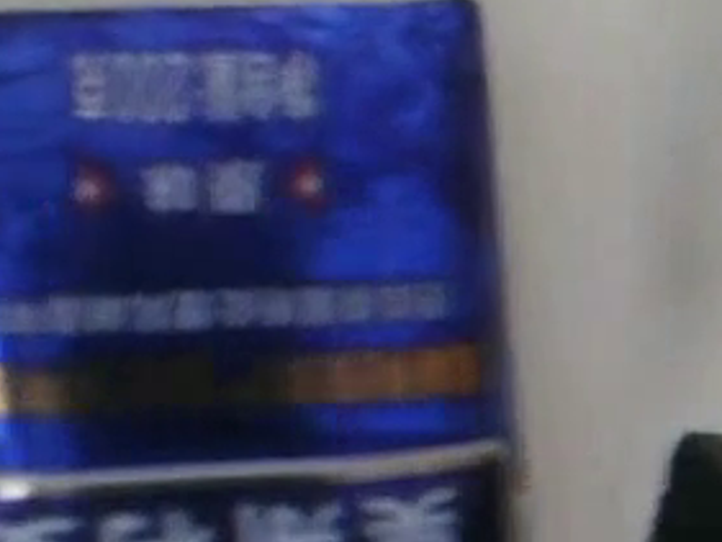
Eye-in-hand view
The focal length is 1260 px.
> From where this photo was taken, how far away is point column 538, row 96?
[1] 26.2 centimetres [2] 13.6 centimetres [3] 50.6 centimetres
2
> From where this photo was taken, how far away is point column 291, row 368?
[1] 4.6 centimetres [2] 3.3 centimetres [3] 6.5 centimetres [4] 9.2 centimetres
4
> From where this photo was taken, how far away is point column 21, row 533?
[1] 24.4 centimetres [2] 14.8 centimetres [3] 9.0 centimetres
3
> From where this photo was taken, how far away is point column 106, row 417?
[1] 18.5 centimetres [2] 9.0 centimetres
2
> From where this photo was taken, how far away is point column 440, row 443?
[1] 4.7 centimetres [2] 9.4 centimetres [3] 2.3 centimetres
2
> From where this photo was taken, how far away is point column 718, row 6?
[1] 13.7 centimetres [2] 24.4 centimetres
1
